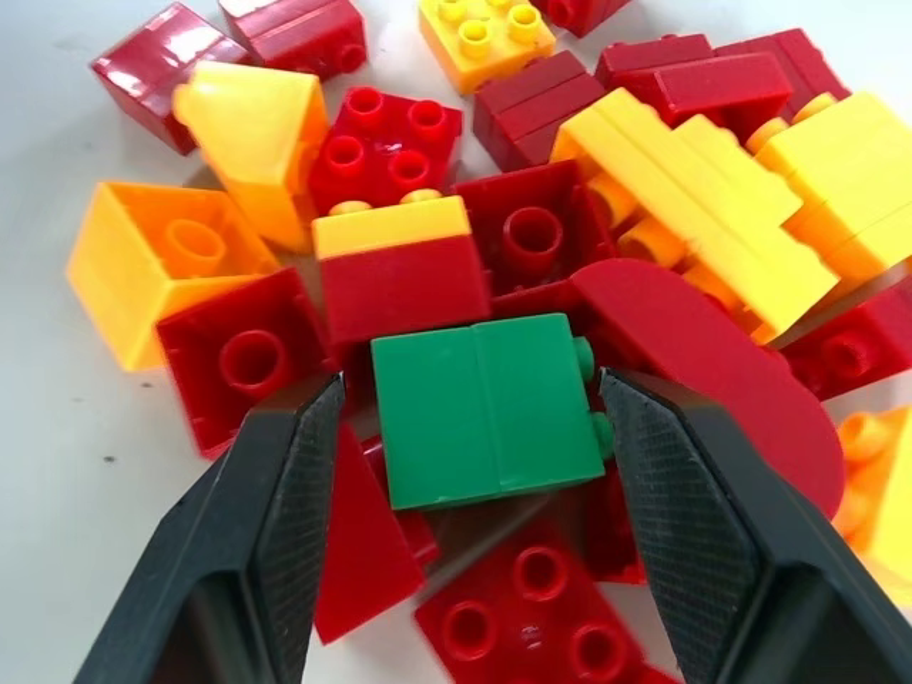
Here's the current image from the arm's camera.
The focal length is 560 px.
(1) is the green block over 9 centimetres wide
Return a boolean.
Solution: False
